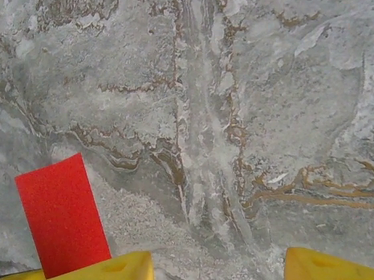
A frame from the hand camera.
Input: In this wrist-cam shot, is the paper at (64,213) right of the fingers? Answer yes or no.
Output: No
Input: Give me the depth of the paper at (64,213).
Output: ~25.9 centimeters
